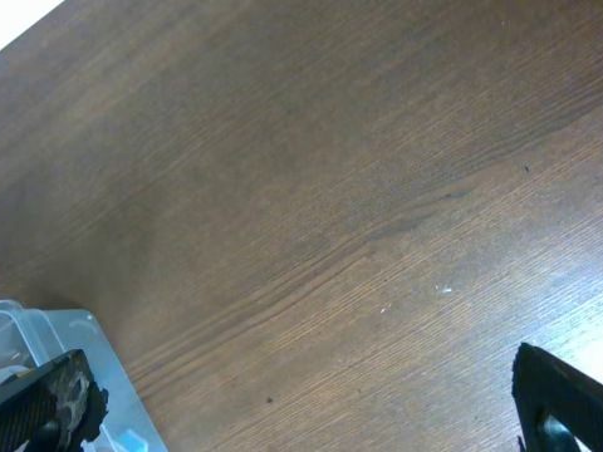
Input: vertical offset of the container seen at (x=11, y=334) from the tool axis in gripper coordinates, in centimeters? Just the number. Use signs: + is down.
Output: 14.6
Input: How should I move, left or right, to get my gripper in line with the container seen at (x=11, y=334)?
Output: left
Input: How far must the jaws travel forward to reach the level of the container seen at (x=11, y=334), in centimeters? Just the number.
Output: 18.7
